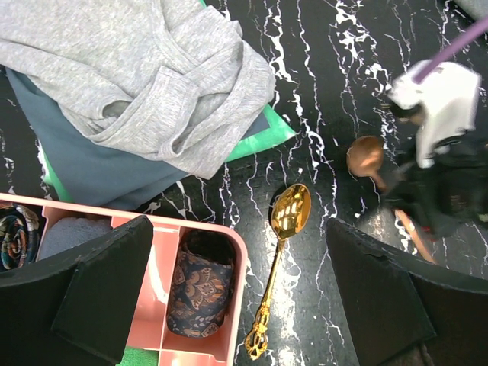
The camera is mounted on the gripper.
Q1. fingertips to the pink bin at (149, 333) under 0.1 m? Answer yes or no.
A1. No.

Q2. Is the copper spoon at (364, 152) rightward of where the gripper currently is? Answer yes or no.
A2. Yes.

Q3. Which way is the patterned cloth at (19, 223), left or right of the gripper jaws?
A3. For alignment with the patterned cloth at (19, 223), the direction of travel is left.

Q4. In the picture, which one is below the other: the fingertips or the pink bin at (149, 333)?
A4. The pink bin at (149, 333) appears below the fingertips in the picture.

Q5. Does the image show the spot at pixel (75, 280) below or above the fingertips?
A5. The spot at pixel (75, 280) appears below the fingertips in the image.

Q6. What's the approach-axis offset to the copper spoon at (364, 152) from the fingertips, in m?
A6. The remaining forward travel before the fingers are even with the copper spoon at (364, 152) is 0.178 m.

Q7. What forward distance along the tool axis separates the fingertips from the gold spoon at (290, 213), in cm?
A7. Along the tool axis, the gold spoon at (290, 213) sits beyond the tool tip by 10.9 cm.

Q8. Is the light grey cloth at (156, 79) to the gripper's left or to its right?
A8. Horizontally, the light grey cloth at (156, 79) is offset from the gripper to the left.

